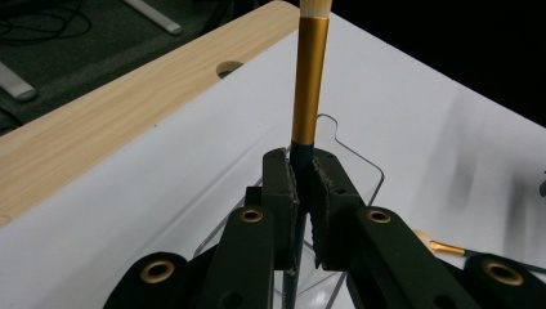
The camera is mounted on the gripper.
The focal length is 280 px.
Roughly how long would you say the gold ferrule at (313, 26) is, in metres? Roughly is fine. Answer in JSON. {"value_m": 0.04}
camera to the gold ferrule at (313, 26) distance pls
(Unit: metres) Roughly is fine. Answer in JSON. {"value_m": 0.08}
